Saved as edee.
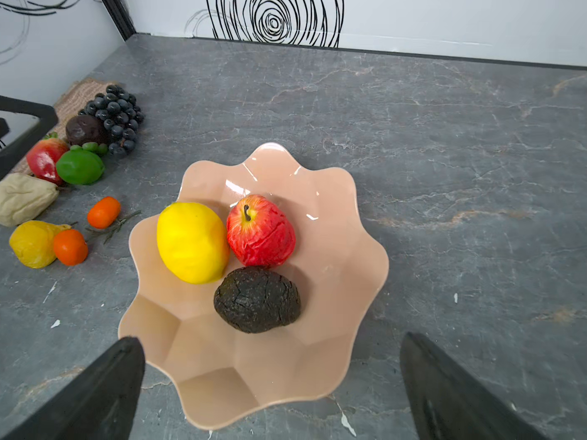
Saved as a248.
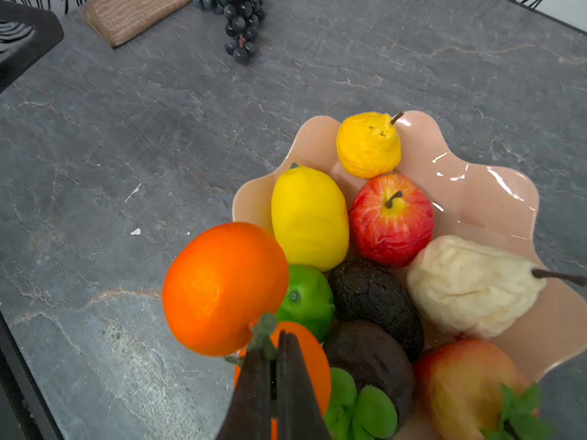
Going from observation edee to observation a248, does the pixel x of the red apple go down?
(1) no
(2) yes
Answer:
(1)
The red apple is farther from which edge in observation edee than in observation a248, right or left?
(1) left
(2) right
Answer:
(2)
